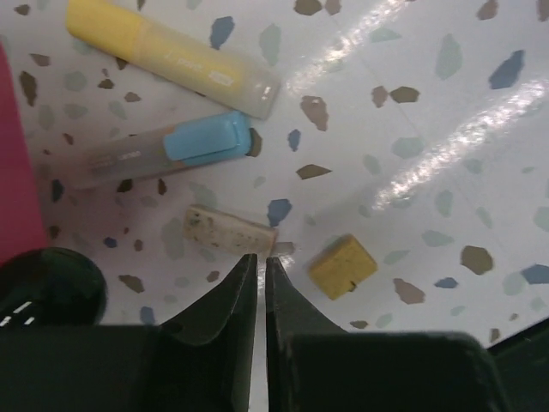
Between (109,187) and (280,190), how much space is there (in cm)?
11.0

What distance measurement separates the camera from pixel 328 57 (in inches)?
6.81

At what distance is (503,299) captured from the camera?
0.18 m

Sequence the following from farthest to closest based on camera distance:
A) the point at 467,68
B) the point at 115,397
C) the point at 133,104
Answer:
the point at 133,104 → the point at 467,68 → the point at 115,397

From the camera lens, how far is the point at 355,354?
3.2 centimetres

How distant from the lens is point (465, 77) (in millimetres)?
164

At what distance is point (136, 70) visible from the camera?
192 mm

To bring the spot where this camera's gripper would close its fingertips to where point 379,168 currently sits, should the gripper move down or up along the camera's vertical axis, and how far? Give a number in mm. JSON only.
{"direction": "up", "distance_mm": 46}

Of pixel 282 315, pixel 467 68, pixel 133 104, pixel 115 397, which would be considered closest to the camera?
pixel 115 397

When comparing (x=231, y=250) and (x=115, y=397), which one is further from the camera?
(x=231, y=250)

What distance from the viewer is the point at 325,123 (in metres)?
0.18

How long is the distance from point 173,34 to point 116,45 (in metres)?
0.03

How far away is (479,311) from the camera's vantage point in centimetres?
18.9

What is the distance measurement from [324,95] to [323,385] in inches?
6.58

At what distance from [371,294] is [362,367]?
0.580 feet

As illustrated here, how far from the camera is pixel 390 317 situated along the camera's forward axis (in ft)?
0.65

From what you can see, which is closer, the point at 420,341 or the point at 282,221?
the point at 420,341

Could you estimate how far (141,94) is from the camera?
19.5 cm

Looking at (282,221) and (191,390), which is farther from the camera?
(282,221)

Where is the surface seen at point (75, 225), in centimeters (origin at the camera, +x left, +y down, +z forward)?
(13.8, 1.1, 22.3)

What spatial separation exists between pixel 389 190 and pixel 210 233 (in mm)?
104

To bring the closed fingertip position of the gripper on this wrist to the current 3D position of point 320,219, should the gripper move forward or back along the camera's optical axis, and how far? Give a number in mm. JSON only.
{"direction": "forward", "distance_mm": 45}

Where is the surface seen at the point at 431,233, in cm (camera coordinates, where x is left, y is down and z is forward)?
(-8.4, 1.3, 18.4)

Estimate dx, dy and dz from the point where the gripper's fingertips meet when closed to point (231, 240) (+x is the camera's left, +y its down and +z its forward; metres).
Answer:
(0.020, -0.006, 0.045)

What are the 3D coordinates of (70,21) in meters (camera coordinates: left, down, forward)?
(0.110, -0.098, 0.174)

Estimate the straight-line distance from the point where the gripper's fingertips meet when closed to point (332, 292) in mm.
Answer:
60

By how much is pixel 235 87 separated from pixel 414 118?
0.10 m
